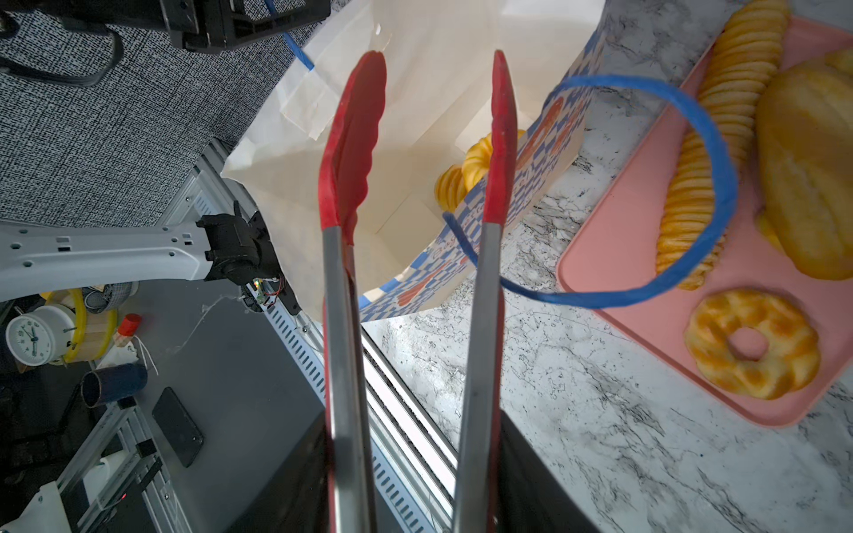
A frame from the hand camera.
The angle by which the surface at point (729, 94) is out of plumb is 66 degrees.
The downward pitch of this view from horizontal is 73 degrees.
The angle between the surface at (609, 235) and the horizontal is 1 degree.
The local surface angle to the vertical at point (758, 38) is 84 degrees.
